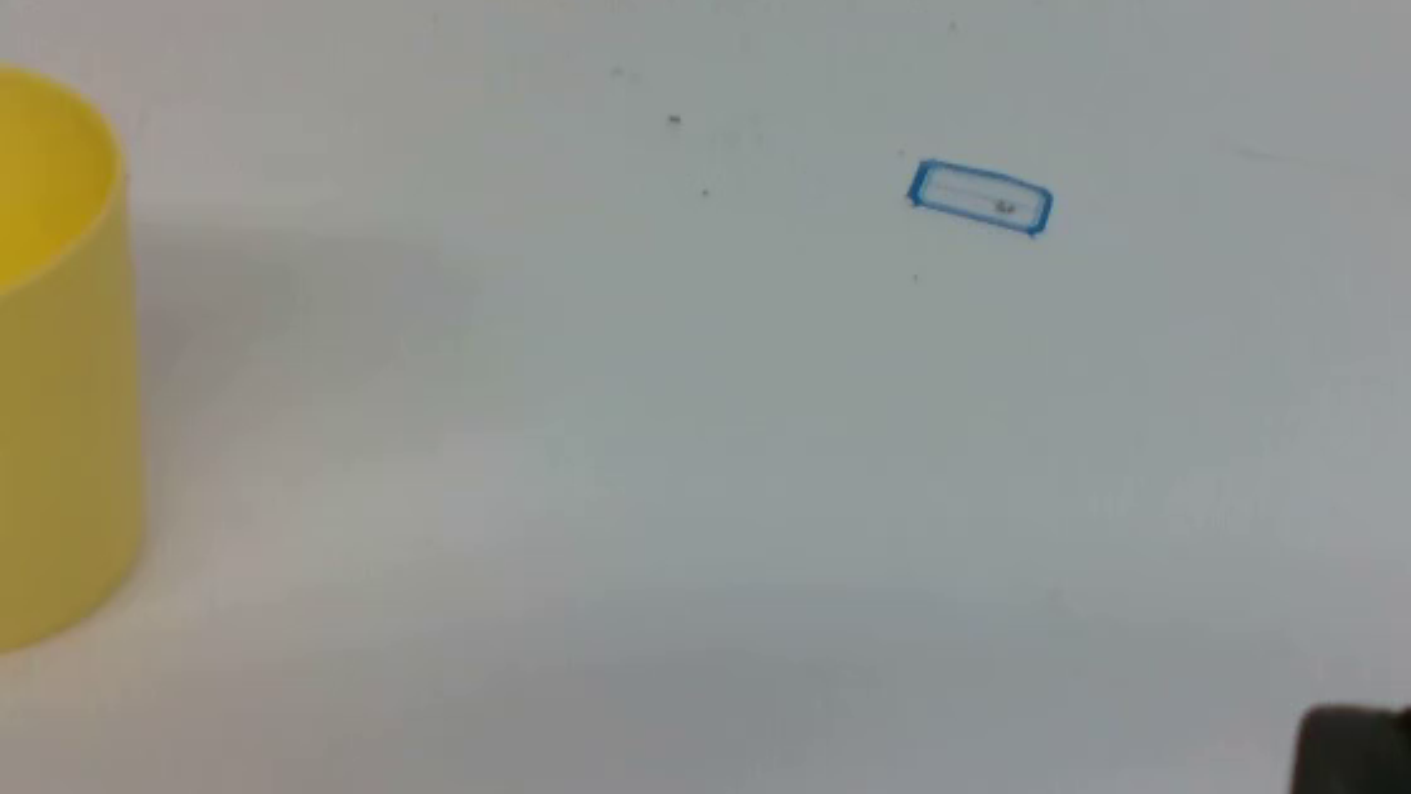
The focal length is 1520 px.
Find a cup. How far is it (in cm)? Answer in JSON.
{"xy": [54, 364], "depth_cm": 24.4}
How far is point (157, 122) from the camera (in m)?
0.404
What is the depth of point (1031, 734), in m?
0.295
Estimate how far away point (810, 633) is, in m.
0.306
